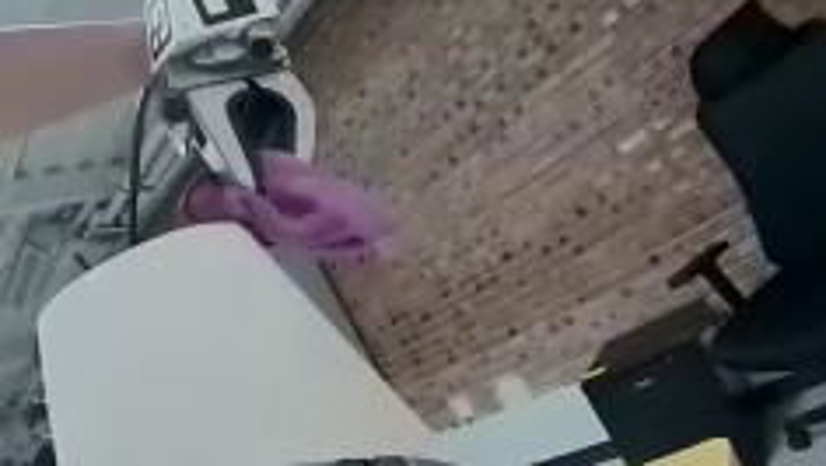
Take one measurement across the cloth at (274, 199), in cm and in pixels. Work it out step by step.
True size ≈ 13.0 cm
Edge pixels: (215, 178), (383, 239)
Size in the image = √((383 - 215)² + (239 - 178)²) = 179 px
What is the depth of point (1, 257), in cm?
367.4
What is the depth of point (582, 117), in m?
1.898
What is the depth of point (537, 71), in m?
1.974
